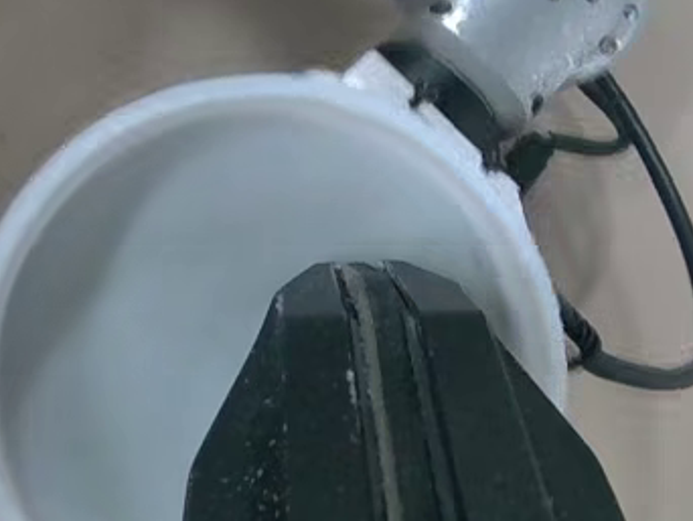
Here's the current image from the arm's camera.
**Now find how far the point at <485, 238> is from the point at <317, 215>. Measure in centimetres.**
approx. 2.1 cm

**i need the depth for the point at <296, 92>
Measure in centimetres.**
approx. 8.9 cm

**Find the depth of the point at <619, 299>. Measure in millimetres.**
approx. 288 mm

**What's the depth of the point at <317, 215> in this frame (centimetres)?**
approx. 9.8 cm

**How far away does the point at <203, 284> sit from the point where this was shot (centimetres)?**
approx. 10.1 cm

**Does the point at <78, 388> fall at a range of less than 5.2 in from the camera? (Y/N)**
Y

